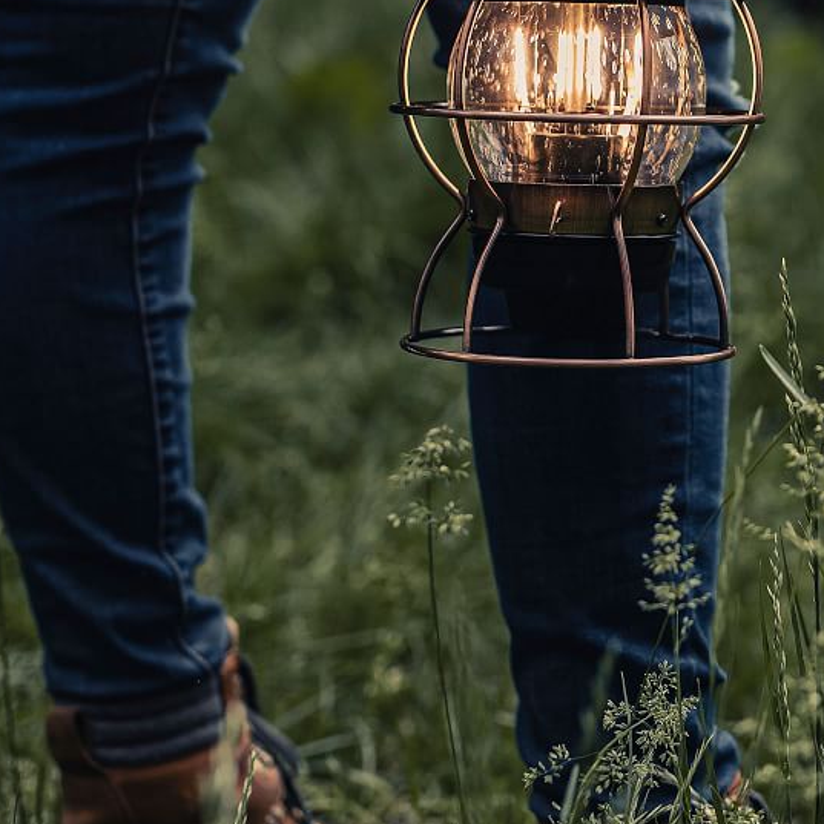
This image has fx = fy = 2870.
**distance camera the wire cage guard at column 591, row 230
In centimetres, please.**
Depth: 123.8 cm.

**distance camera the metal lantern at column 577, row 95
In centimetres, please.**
Depth: 123.3 cm.

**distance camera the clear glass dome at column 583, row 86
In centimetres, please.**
Depth: 123.4 cm.

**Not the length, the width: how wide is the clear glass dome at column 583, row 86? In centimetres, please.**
Best guess: 10.8 cm.

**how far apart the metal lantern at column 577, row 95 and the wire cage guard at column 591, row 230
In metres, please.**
Looks like 0.059 m.

